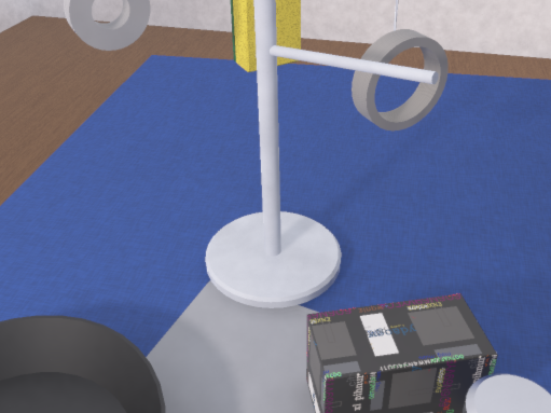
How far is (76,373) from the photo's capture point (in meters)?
0.522

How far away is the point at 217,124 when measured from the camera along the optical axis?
882mm

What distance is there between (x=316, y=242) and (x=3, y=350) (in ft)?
1.031

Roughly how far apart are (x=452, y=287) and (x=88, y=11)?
16.59 inches

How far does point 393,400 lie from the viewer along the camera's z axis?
0.451m

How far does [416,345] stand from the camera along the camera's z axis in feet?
1.464

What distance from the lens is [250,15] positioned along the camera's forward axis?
0.593 m

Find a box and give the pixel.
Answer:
(394,367)

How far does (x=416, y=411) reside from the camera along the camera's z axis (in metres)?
0.463

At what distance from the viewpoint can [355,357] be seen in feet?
1.438

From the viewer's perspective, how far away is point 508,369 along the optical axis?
52.7 cm

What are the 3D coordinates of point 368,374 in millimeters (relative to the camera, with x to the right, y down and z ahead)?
(64, 116, 428)

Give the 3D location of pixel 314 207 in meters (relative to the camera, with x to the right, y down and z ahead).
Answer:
(0.045, 0.000, 0.714)
